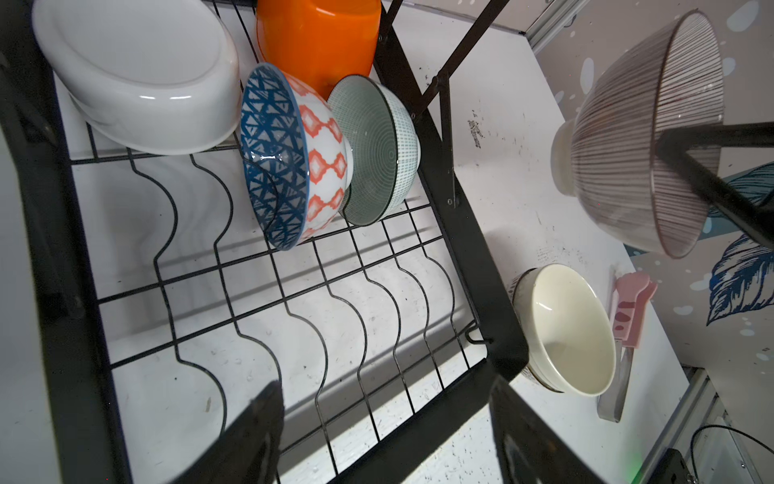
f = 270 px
### Sorting detections by x descending, would the white squarish bowl at (142, 84) come after or before an object sitting exactly at the image centre?
after

### Say the cream bowl at (569, 331) is blown rightward. Does it drift toward the middle or the edge of the image?
the edge

